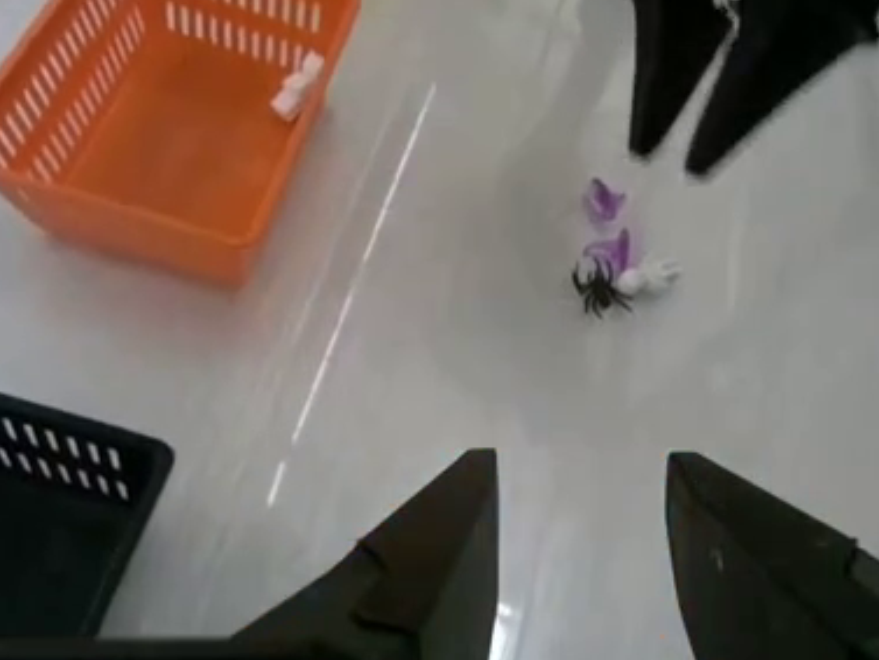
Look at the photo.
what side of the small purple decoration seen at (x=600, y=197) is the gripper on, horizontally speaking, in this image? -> left
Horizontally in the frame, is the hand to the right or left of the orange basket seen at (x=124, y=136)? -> right
